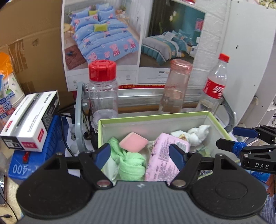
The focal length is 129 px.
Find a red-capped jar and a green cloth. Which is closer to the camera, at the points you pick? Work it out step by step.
Red-capped jar: pixel (103, 91), depth ≈ 24.7 cm
Green cloth: pixel (130, 162), depth ≈ 22.3 cm
Compare the depths: 22.3 < 24.7
Closer to the camera: green cloth
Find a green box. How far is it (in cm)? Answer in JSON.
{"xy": [155, 116], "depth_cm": 28.0}
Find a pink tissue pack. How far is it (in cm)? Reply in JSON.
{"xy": [163, 159], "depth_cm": 23.4}
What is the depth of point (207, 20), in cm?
30.4
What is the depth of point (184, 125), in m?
0.32
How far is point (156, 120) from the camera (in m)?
0.29
